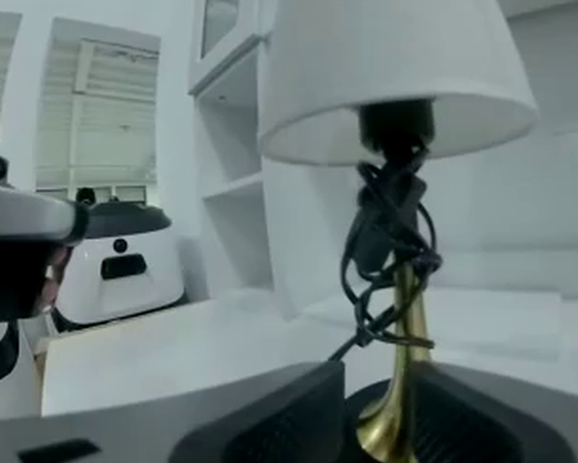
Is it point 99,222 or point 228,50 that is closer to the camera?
point 228,50

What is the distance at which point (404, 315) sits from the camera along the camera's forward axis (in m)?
0.15

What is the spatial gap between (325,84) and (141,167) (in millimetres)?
5729

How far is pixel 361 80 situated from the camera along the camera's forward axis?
8.9cm

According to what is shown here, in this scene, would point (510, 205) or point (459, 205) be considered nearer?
point (510, 205)

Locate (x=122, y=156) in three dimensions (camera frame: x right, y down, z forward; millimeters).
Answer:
(-2793, -1187, 4565)

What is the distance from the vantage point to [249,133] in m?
0.76

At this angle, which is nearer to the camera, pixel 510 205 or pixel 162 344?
pixel 510 205

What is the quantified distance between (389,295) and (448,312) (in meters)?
0.13

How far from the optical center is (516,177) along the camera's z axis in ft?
1.22

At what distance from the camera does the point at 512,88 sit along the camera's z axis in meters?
0.08

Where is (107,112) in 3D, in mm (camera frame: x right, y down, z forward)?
(-2284, -1392, 3247)

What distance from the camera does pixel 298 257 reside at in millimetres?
510

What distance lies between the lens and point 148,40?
1.86m

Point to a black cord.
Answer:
(389,236)

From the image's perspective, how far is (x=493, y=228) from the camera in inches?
16.07

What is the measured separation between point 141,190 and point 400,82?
6139 mm

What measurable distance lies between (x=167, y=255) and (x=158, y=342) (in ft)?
2.42
